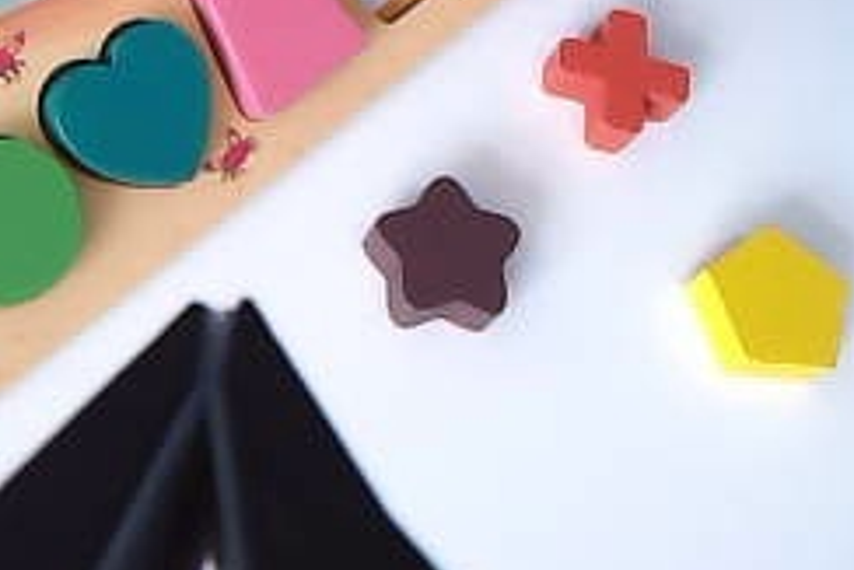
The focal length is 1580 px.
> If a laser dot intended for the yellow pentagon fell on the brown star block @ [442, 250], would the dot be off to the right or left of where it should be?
left
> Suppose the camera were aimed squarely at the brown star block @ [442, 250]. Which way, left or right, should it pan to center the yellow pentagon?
right
